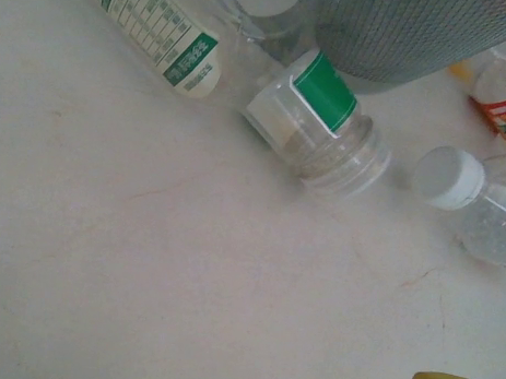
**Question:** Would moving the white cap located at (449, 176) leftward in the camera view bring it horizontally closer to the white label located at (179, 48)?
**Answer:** yes

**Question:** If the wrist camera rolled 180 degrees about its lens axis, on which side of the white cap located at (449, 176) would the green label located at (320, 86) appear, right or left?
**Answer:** right

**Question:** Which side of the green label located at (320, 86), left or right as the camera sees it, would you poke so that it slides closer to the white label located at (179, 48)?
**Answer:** right

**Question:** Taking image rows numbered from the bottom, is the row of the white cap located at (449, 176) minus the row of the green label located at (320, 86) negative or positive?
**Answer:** negative

